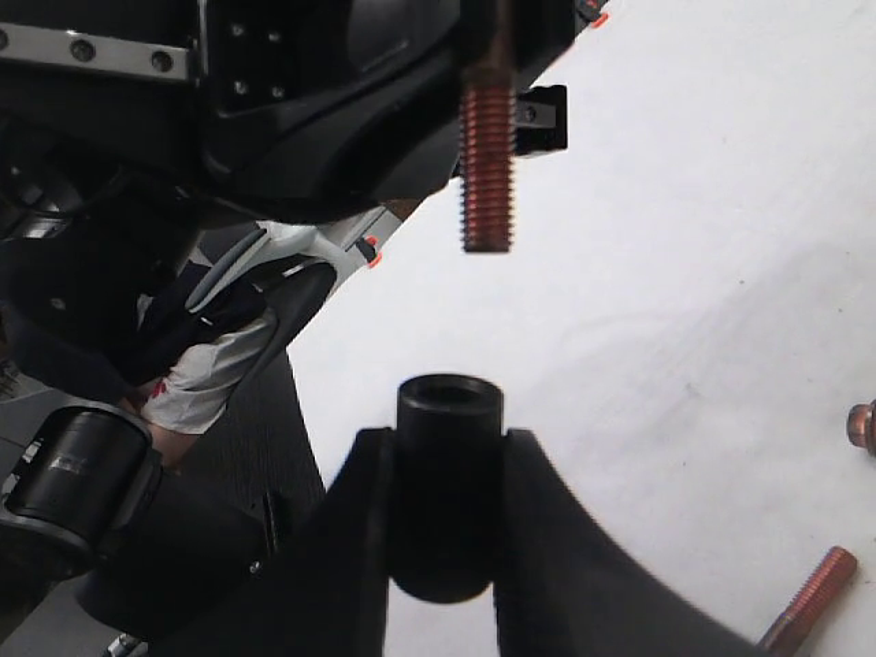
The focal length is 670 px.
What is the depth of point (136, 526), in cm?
41.6
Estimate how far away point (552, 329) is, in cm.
41.1
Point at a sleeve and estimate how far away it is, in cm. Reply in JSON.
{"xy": [449, 479], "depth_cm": 11.0}
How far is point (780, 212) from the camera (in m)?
0.34
